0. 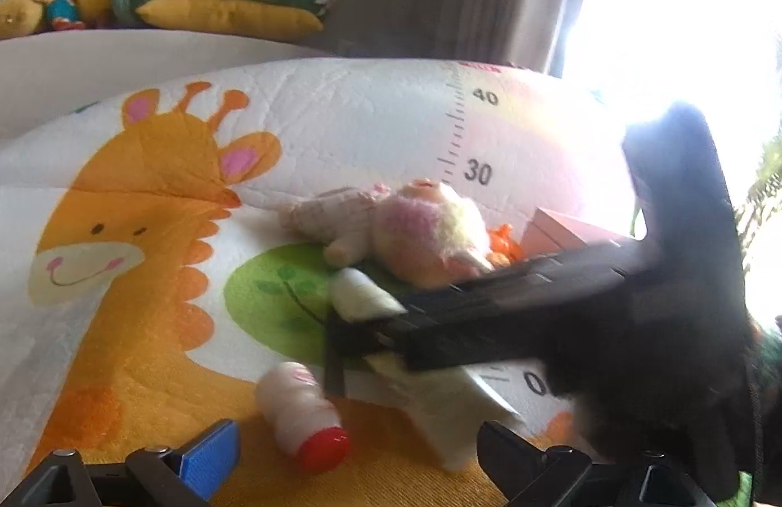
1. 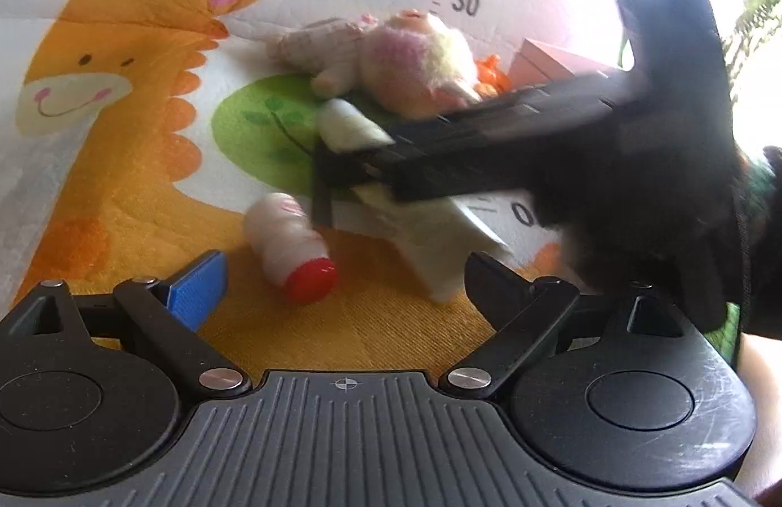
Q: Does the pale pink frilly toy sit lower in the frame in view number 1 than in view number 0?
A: no
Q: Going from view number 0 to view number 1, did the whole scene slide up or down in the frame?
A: up
